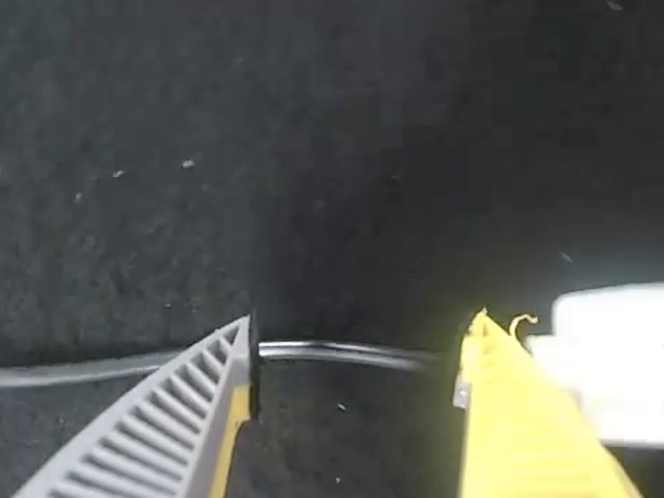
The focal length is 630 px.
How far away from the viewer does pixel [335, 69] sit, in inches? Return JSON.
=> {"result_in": 5.5}
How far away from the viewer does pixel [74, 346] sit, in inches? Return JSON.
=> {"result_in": 5.6}
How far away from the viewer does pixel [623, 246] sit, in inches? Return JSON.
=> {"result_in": 5.6}
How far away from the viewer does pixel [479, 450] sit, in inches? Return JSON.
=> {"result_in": 3.6}
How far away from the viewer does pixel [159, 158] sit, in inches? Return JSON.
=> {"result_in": 5.5}
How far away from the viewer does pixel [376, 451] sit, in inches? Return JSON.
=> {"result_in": 5.7}
